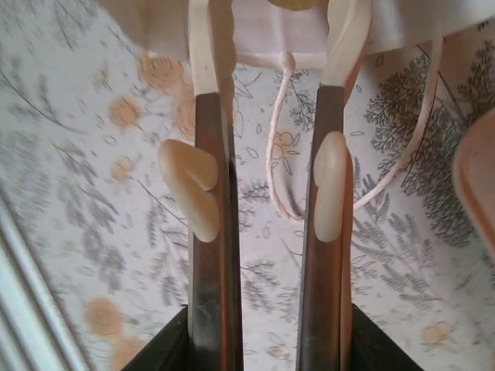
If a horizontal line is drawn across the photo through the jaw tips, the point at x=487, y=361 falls below it.
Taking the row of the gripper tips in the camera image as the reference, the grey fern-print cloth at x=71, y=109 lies above it.
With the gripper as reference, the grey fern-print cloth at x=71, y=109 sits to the left.
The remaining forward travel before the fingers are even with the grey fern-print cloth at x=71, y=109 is 0.172 meters.
